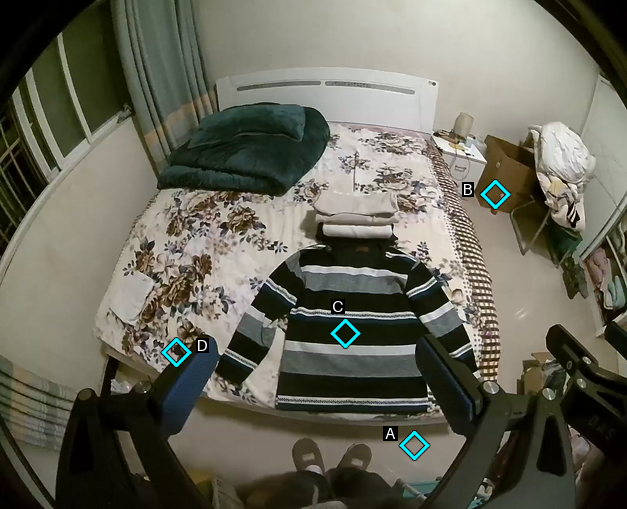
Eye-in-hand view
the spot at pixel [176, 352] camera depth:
67.8 cm.
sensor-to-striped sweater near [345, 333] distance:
69.2 cm.
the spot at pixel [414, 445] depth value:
78.7 cm.
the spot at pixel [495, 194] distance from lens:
153.6 cm.
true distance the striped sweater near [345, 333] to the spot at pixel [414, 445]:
71.1 cm.
